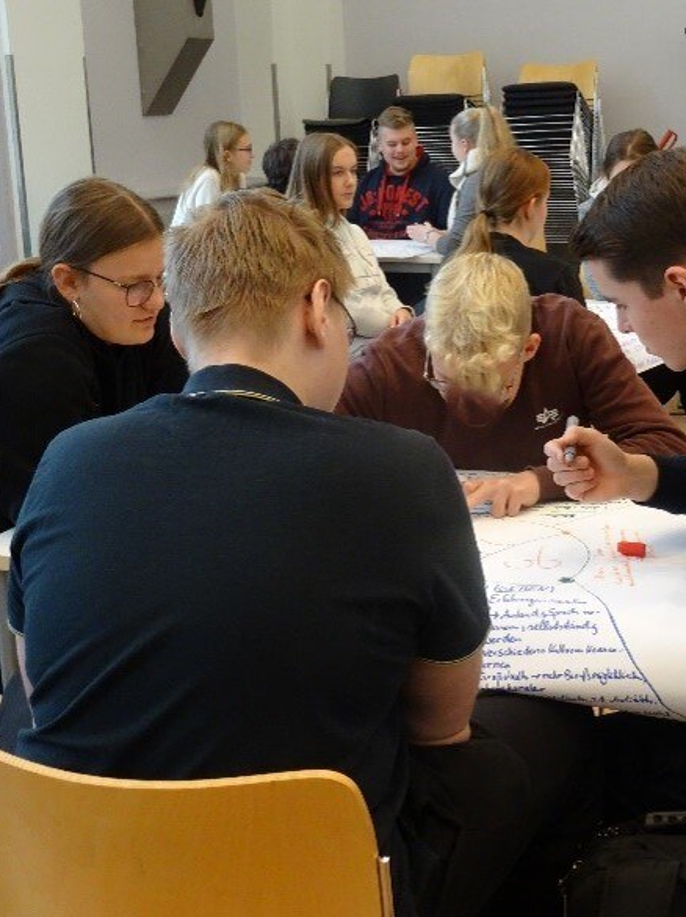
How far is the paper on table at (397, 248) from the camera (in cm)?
541.0
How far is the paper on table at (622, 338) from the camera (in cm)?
339.8
